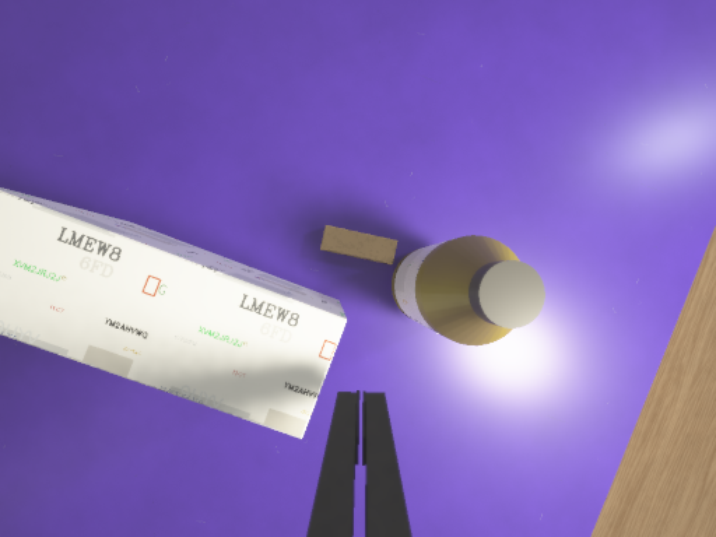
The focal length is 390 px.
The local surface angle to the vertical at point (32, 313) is 90°.
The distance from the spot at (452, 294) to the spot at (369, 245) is 11.3 cm.
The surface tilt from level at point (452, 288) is 58°.
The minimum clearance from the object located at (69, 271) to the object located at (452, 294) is 4.3 cm.
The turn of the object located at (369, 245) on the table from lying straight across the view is 12°.
